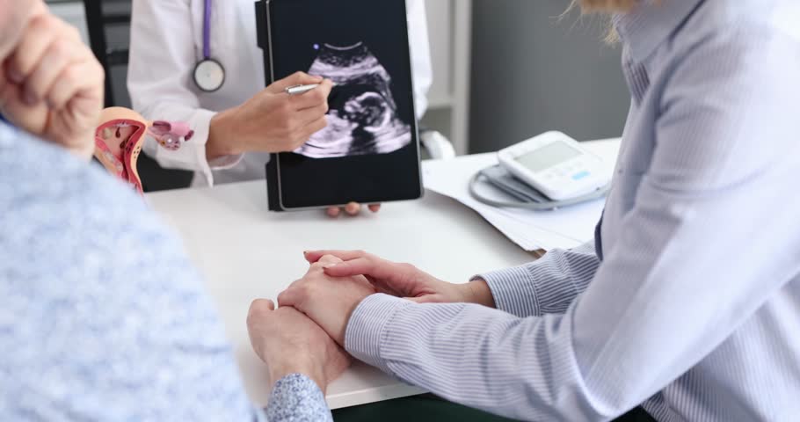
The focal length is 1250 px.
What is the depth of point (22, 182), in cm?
90.2
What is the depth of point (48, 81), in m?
1.010
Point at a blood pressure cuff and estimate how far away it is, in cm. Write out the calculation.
Position in the image: (512, 185)
Edge pixels: (482, 170), (549, 201)
Size in the image = √((549 − 482)² + (201 − 170)²) = 74 px
Actual size ≈ 9.5 cm
Depth = focal length × actual size ÷ size in the image = 1250 × 9.5 ÷ 74 = 160.5 cm
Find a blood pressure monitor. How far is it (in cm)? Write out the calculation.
Position in the image: (555, 166)
Edge pixels: (498, 152), (609, 180)
Size in the image = √((609 − 498)² + (180 − 152)²) = 114 px
Actual size ≈ 14.6 cm
Depth = focal length × actual size ÷ size in the image = 1250 × 14.6 ÷ 114 = 160.1 cm
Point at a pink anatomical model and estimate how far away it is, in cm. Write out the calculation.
Position in the image: (131, 141)
Edge pixels: (94, 150), (188, 127)
Size in the image = √((188 − 94)² + (150 − 127)²) = 97 px
Actual size ≈ 10.4 cm
Depth = focal length × actual size ÷ size in the image = 1250 × 10.4 ÷ 97 = 134.0 cm
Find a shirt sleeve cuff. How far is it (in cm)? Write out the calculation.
Position in the image: (371, 328)
Edge pixels: (360, 360), (384, 294)
Size in the image = √((384 − 360)² + (360 − 294)²) = 70 px
Actual size ≈ 6.8 cm
Depth = focal length × actual size ÷ size in the image = 1250 × 6.8 ÷ 70 = 121.4 cm
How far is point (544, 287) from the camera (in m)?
1.335
